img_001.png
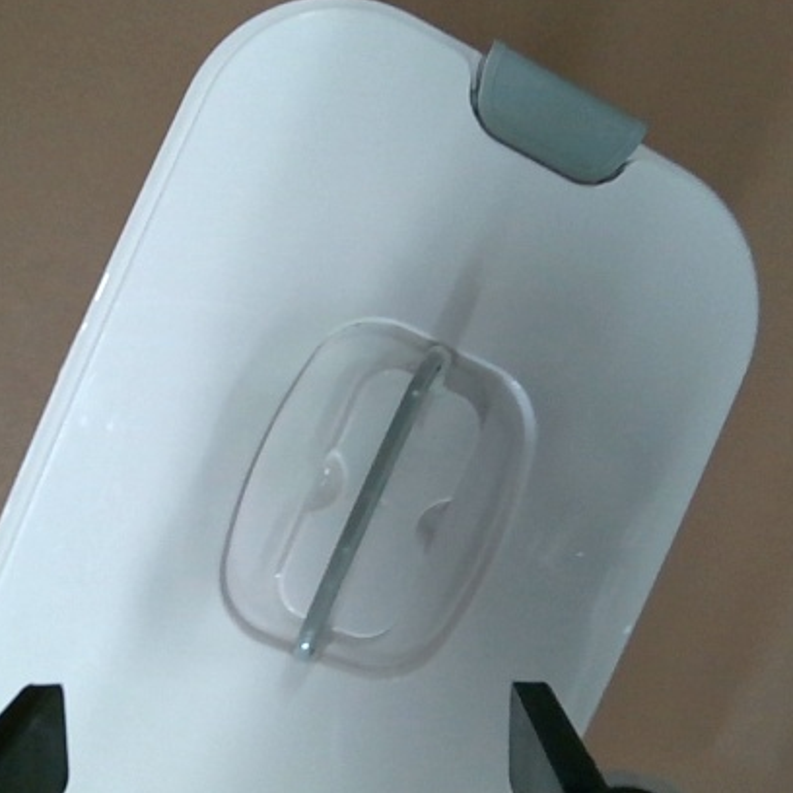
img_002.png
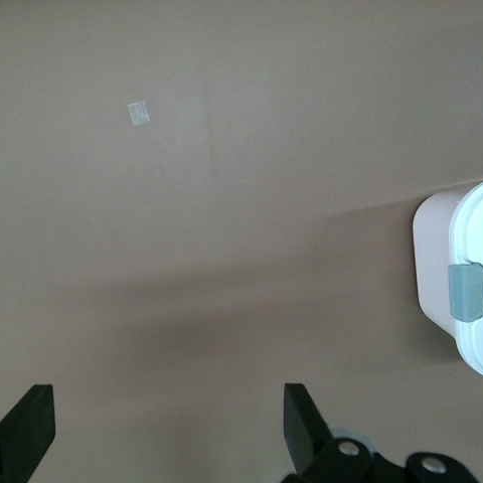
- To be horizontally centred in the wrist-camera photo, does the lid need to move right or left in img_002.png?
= left
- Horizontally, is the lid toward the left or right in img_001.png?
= left
